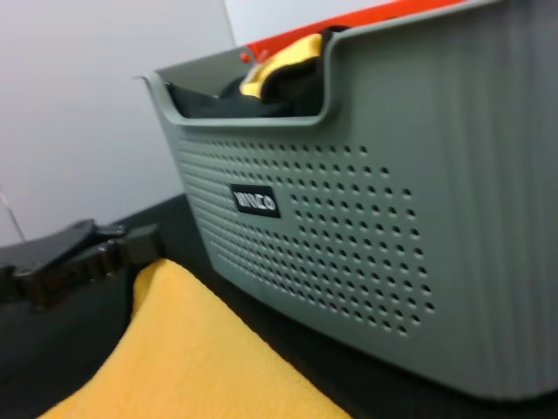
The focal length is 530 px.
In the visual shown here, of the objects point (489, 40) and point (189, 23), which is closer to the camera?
point (489, 40)

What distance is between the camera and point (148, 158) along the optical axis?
811 millimetres

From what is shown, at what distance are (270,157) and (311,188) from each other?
35 millimetres

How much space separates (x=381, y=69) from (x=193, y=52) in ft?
2.170

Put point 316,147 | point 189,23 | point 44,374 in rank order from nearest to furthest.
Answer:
point 316,147
point 44,374
point 189,23

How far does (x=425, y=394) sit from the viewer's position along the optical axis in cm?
29.0

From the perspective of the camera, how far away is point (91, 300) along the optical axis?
0.535 metres

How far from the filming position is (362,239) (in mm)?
278

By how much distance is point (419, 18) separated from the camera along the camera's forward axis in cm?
19.6

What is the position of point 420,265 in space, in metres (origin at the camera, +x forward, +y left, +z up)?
(0.255, -0.066, -0.026)

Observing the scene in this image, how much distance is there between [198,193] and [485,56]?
28.5 centimetres

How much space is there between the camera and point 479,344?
0.825 feet

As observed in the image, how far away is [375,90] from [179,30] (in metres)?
0.654

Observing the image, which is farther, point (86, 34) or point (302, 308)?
point (86, 34)

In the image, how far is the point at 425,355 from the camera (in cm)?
28.1

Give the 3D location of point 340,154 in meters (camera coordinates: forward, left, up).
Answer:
(0.263, -0.028, 0.029)

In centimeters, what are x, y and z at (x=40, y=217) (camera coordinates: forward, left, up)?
(74.2, 34.0, -0.9)

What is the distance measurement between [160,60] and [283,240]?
553 millimetres

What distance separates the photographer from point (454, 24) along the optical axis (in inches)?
7.61

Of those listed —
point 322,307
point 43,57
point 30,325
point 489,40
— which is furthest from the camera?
point 43,57

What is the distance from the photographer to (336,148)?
0.264 metres

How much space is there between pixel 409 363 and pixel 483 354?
0.169 feet

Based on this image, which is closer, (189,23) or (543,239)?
(543,239)
